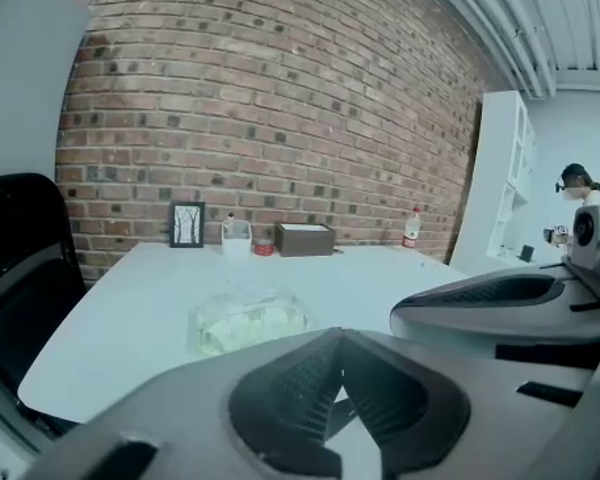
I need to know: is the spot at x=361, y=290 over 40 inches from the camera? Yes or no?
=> No
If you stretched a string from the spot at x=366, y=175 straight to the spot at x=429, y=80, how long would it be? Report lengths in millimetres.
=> 706 millimetres
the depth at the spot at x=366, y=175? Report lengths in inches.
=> 32.1 inches
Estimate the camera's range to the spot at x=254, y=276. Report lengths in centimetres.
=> 53.6 centimetres
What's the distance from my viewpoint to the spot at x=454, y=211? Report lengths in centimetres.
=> 111.8 centimetres
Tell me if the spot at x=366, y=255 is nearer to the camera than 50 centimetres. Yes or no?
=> No
